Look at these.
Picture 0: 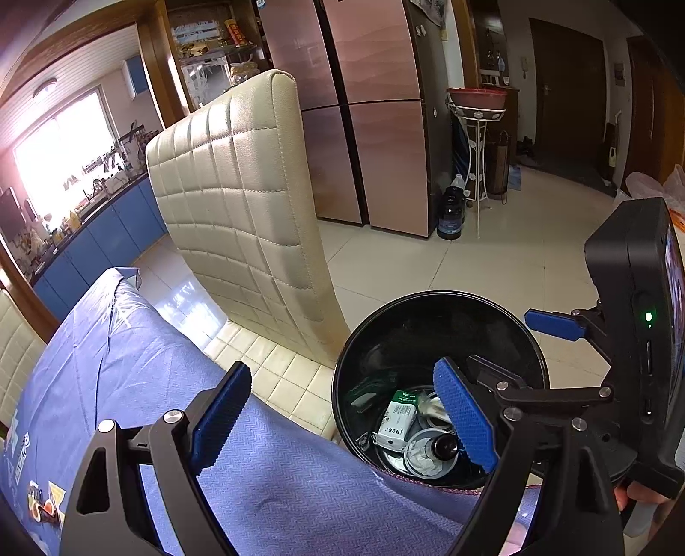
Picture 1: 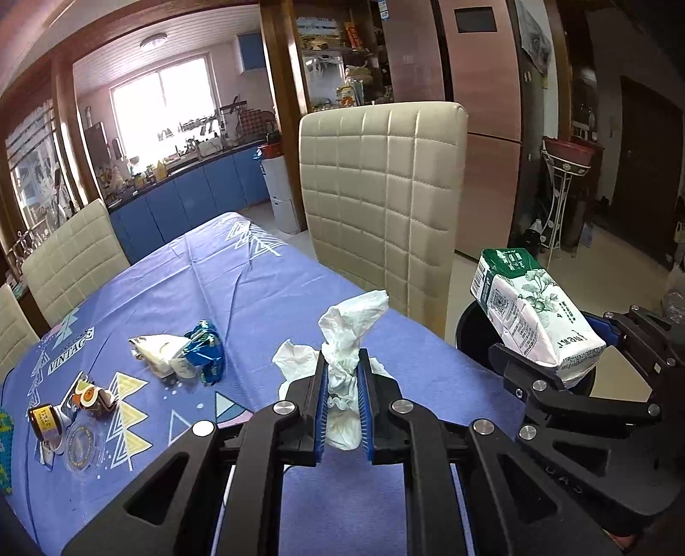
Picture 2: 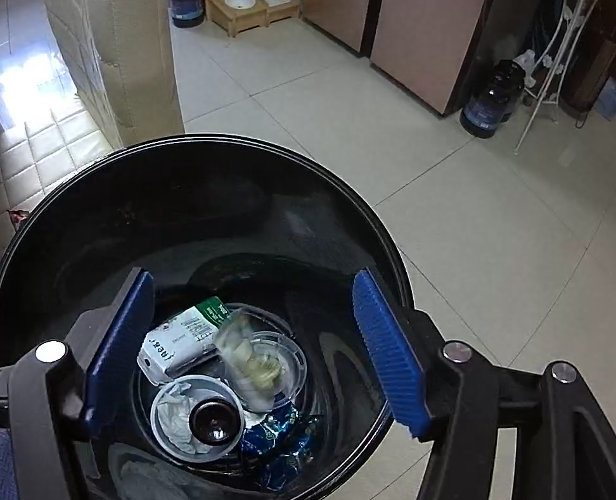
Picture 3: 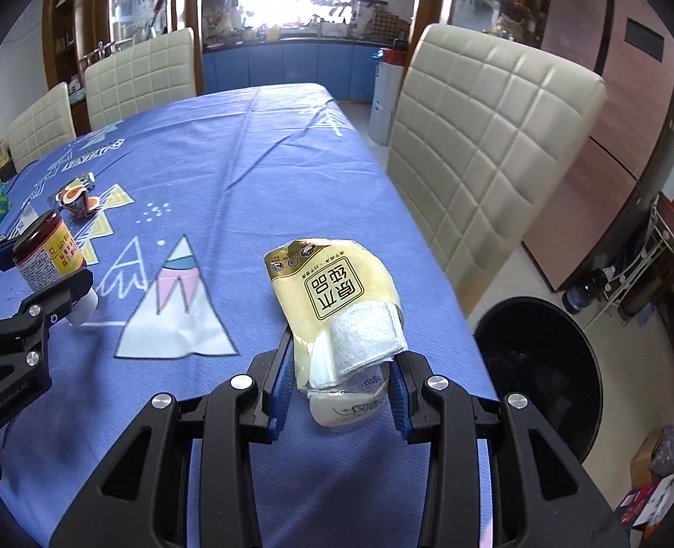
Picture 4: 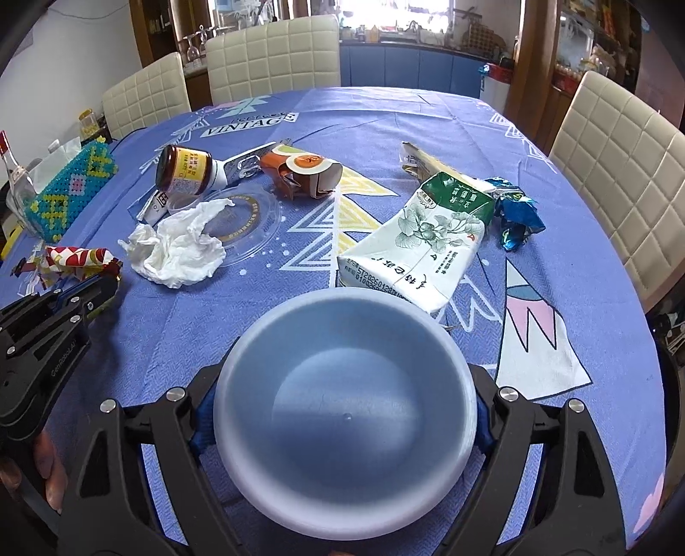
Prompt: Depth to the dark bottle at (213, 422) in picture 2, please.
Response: around 302 mm

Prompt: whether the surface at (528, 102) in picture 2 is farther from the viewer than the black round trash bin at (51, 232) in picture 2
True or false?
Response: true

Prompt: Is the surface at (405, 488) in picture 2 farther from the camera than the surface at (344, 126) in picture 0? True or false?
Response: false

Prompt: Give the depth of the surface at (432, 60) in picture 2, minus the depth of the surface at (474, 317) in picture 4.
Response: 1016 mm

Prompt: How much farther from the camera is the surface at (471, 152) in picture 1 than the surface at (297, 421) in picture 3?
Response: 1011 mm

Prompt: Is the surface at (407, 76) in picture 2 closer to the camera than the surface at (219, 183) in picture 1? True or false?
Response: true

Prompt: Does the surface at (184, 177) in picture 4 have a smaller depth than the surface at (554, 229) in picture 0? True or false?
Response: true

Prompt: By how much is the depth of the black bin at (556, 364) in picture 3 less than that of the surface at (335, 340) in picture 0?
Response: 143 mm

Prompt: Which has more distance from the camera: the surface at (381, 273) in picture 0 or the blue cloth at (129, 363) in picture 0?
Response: the surface at (381, 273) in picture 0

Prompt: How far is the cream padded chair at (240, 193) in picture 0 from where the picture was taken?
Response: around 272 mm

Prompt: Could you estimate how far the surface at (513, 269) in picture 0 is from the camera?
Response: around 1148 mm

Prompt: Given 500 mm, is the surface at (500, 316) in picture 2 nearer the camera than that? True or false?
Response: false

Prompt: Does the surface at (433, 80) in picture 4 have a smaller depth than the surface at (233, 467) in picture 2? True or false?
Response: false

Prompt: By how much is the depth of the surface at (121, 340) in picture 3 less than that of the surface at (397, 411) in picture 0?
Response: 250 mm

